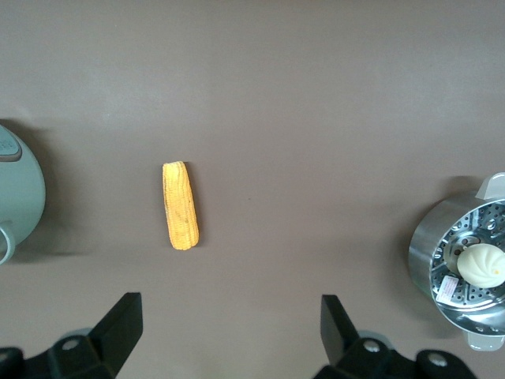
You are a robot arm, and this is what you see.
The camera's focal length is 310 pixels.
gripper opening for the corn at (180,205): 0.051 m
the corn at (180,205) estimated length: 0.152 m
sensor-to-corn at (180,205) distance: 0.522 m
